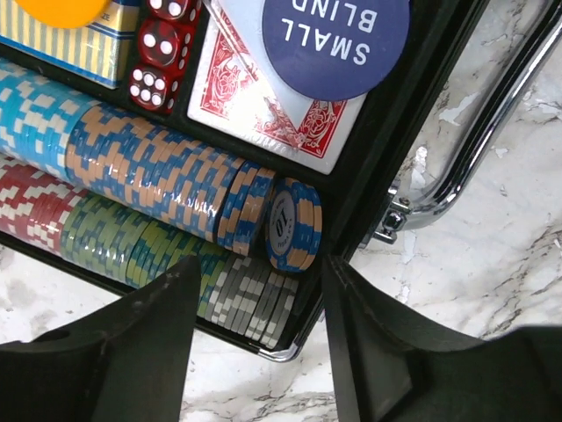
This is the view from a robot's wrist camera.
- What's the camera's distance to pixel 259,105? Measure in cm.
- around 15.0cm
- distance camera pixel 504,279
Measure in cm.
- around 18.8cm
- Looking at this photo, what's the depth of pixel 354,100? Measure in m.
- around 0.142m
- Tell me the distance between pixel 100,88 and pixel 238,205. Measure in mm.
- around 79mm
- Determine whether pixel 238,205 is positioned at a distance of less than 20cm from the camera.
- yep
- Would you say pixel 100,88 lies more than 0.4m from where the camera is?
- nope
